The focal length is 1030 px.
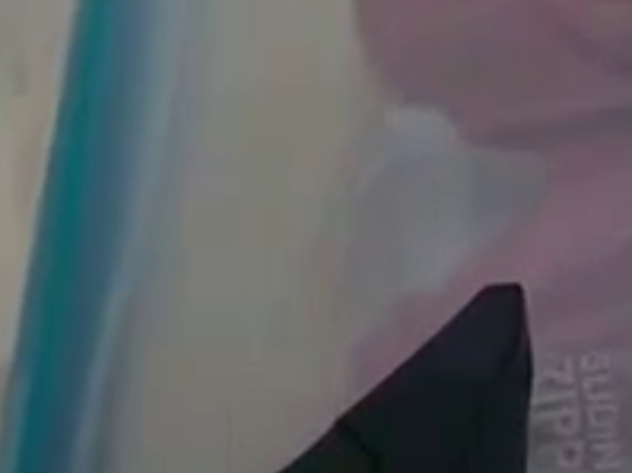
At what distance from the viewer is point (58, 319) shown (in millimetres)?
186

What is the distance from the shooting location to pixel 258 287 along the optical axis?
0.18 metres

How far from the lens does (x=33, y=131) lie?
207 mm

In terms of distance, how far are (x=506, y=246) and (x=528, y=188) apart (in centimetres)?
1.1

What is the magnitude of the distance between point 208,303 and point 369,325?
1.10 inches

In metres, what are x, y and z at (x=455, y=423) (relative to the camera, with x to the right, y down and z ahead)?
(0.010, 0.014, 0.076)

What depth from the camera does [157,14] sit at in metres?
0.21

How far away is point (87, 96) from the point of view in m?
0.20

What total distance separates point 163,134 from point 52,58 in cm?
3.3

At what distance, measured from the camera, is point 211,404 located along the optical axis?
0.571ft

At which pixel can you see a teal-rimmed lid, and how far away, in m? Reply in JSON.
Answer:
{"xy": [119, 65], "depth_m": 0.206}

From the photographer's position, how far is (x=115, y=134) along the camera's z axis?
199 mm

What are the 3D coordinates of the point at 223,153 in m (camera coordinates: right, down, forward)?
(-0.015, -0.015, 0.192)

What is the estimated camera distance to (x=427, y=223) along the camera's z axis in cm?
17.7
